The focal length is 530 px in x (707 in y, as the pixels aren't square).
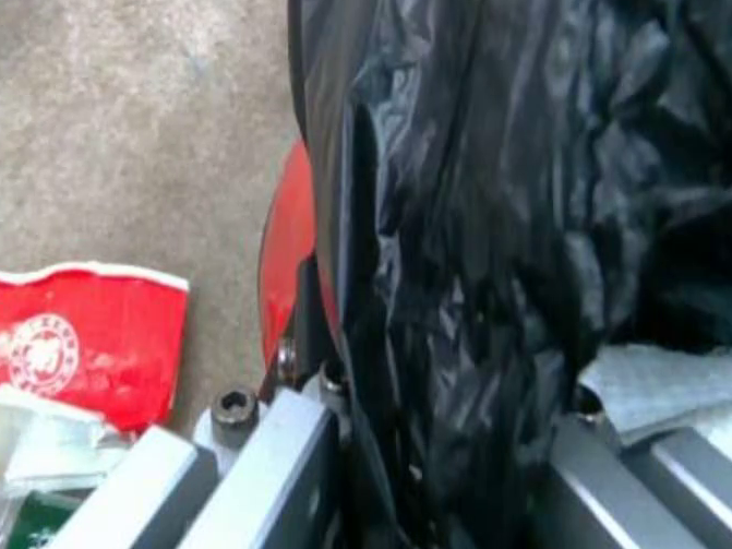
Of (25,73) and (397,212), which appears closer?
(397,212)

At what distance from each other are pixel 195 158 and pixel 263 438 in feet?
1.113

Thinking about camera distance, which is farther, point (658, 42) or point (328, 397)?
point (328, 397)

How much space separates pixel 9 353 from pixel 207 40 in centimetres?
23.1

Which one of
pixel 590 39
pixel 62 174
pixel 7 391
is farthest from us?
pixel 62 174

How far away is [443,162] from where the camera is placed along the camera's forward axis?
7.2cm

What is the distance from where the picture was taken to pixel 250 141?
0.406 metres

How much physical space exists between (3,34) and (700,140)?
1.489 feet

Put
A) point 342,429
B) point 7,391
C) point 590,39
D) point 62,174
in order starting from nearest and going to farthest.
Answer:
1. point 590,39
2. point 342,429
3. point 7,391
4. point 62,174

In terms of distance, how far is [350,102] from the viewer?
3.03 inches

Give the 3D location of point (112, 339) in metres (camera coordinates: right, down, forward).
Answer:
(-0.155, 0.030, 0.313)

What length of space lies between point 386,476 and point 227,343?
0.301m

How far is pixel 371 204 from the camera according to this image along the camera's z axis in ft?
0.250

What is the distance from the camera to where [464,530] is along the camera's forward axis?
77mm

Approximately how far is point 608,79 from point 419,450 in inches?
1.69

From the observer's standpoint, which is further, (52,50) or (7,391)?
(52,50)

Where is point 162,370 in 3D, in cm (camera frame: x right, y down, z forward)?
(-12.6, 4.5, 32.1)

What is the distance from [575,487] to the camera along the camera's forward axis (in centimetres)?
7.8

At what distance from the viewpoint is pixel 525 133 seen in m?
0.065

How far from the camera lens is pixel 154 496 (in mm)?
72

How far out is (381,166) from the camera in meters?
0.075

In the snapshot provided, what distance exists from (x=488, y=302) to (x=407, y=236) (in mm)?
13

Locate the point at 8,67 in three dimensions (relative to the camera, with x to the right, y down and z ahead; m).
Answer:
(-0.265, -0.115, 0.365)
